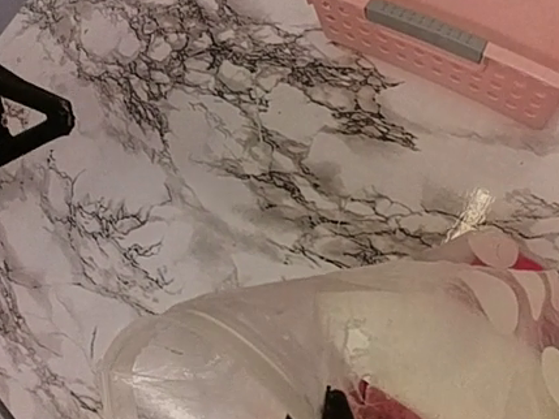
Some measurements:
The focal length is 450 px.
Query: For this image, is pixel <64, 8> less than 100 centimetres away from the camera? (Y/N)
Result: Y.
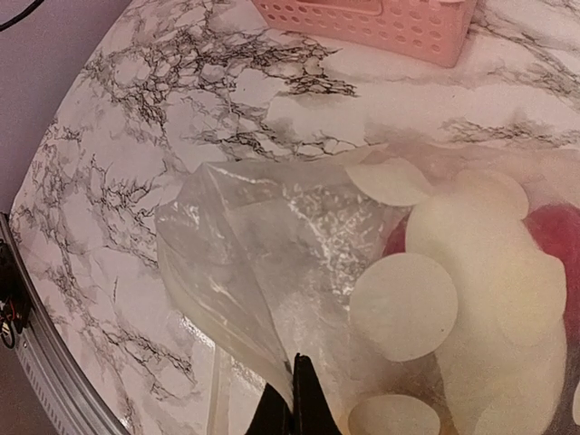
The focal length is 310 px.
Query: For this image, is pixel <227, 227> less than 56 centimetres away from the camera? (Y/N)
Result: Y.
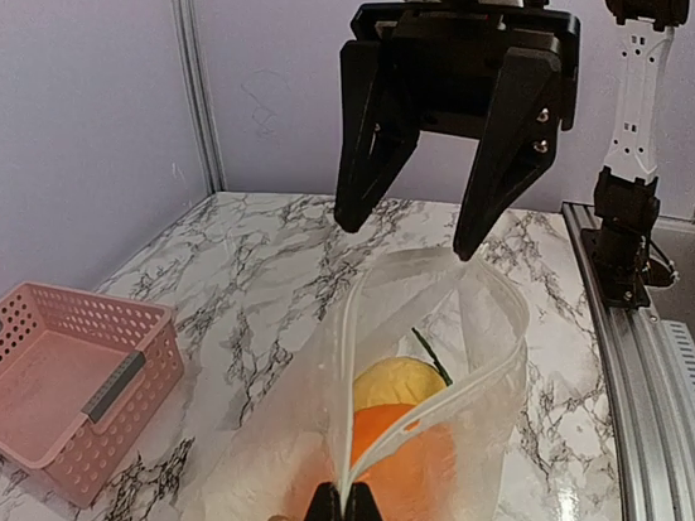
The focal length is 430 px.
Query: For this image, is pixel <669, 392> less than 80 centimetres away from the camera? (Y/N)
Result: Y.
